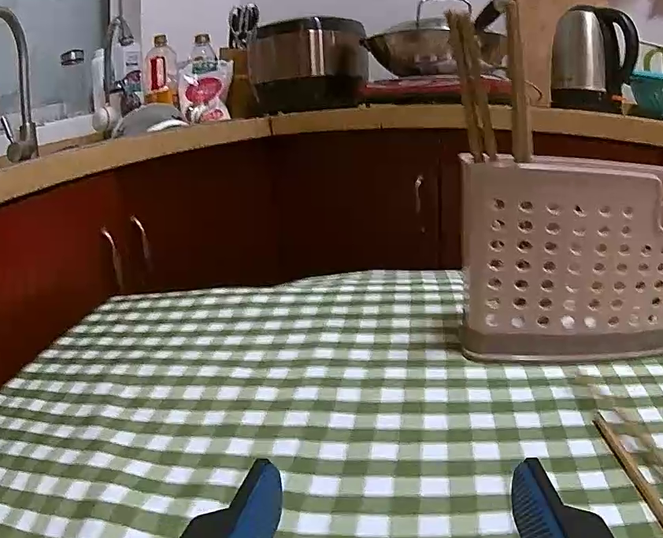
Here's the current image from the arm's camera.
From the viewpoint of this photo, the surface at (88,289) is 25.5in away.
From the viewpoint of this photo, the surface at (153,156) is 28.4in away.
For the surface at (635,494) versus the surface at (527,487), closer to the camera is the surface at (527,487).
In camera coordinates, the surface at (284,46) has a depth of 40.0in.
